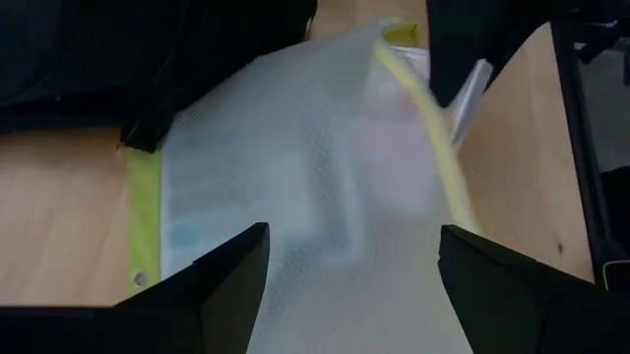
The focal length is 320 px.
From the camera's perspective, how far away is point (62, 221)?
242 mm

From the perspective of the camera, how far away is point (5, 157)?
0.257 metres

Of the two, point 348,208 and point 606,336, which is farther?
point 348,208

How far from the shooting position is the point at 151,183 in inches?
9.97

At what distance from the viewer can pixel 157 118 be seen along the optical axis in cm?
25.3

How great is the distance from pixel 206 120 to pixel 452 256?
23.0 centimetres

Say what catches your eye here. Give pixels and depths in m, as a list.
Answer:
- pouch [315, 167]: 0.248 m

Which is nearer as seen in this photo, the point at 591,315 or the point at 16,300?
the point at 591,315

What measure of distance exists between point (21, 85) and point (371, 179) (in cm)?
25.8

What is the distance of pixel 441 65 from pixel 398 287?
151 millimetres

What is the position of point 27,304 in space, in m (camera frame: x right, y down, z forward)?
(-0.203, 0.087, 0.221)

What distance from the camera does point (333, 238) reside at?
23.5 cm

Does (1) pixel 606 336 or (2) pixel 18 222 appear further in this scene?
(2) pixel 18 222

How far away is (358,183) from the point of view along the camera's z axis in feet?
0.804

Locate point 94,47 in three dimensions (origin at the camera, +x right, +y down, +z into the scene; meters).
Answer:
(-0.154, -0.091, 0.217)

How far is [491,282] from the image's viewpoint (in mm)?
74

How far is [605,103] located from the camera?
308 millimetres

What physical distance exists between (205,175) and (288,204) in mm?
71
